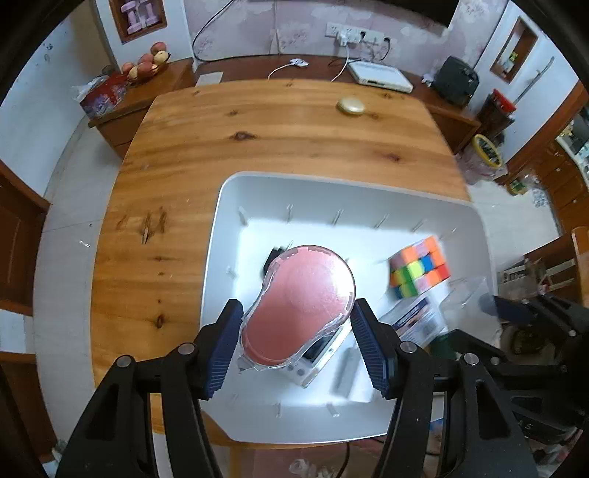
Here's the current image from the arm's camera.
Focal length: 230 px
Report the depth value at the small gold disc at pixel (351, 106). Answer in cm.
I'd estimate 34.6 cm.
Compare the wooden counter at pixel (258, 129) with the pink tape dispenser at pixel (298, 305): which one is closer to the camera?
The closer one is the pink tape dispenser.
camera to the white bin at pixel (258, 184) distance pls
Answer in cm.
About 21.3 cm from the camera.
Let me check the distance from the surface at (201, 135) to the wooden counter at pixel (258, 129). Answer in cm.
~9.7 cm
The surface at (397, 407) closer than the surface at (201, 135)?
yes
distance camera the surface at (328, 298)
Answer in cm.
The camera is 11.1 cm from the surface at (328, 298).
